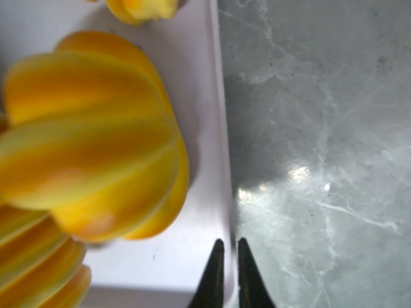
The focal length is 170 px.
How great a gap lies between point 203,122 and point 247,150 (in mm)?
33

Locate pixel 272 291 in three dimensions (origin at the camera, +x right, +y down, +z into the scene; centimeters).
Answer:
(5.7, 10.8, 14.3)

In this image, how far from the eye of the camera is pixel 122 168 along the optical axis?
70 millimetres

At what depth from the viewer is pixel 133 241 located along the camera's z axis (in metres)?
0.138

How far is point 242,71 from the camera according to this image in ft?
0.327

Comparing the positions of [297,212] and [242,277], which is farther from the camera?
[297,212]

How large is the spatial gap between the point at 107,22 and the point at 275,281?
0.673 ft

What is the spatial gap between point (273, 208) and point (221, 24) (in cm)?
11.6

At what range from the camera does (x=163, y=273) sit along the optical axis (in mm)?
140

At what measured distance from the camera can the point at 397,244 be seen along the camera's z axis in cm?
11.0

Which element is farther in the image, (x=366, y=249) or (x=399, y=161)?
(x=366, y=249)

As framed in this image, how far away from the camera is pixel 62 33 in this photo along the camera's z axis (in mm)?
111

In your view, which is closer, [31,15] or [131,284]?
[31,15]

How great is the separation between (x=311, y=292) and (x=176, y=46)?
199mm

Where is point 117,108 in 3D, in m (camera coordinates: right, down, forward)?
(-0.033, -0.017, 0.071)

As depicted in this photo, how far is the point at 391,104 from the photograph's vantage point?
8.7cm

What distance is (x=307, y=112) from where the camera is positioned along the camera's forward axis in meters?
0.098
